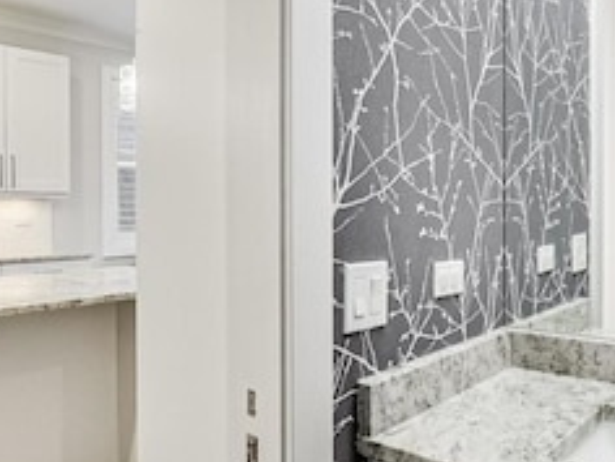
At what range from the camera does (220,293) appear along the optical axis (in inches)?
45.5

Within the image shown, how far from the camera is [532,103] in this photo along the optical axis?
159 cm

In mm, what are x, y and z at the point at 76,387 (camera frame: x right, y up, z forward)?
(-955, -667, 2917)

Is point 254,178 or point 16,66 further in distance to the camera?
point 16,66

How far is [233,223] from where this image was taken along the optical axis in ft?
3.59

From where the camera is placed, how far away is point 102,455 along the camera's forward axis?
9.85 ft

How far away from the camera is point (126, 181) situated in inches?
237

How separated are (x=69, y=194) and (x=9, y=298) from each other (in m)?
3.14

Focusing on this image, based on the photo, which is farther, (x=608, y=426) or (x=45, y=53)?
(x=45, y=53)

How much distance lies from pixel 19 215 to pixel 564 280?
477 centimetres

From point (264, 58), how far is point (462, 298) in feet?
2.17

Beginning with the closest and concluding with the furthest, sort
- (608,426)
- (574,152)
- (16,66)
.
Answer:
(608,426) < (574,152) < (16,66)

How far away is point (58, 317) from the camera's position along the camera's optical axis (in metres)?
2.86

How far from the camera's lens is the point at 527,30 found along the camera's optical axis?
1569 mm

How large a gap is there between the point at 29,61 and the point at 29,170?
2.64ft

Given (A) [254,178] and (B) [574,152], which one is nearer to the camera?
(A) [254,178]

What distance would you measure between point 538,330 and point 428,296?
0.41 metres

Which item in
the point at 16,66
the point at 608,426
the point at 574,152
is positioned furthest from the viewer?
the point at 16,66

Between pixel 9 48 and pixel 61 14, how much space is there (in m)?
0.50

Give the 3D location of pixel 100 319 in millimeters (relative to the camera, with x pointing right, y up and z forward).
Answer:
(-874, -388, 2973)

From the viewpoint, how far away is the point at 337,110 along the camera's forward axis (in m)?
1.07

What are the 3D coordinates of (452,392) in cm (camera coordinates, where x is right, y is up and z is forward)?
(30, -33, 130)

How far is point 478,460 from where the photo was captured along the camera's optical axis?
0.99m
